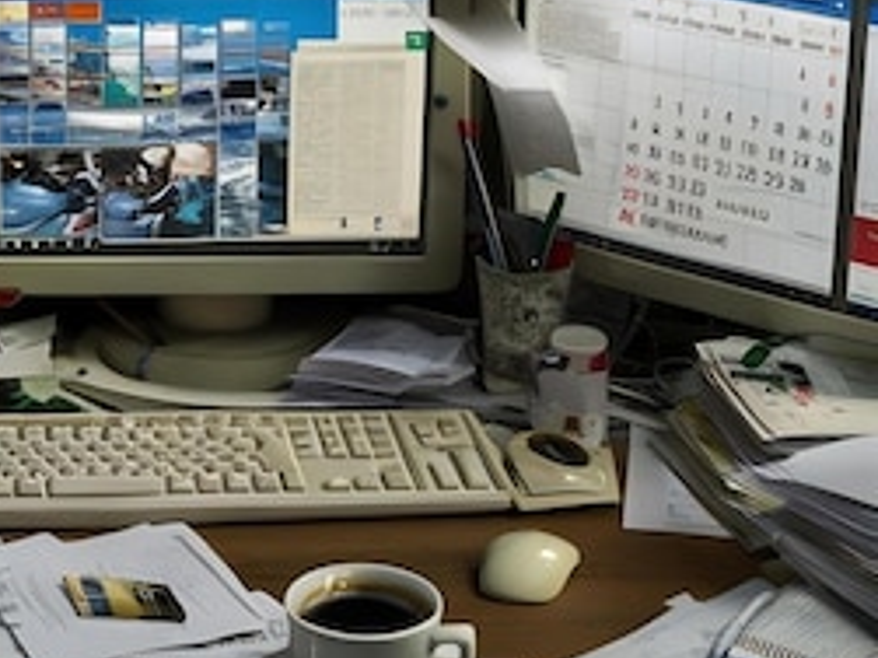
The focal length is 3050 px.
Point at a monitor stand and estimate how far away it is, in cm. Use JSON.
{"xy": [204, 351], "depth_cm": 233.5}
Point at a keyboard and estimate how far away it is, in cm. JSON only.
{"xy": [197, 467], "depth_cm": 215.6}
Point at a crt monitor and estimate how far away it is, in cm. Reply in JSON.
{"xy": [208, 124], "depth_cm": 230.2}
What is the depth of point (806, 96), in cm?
218.4
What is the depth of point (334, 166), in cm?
231.2
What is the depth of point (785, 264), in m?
2.219
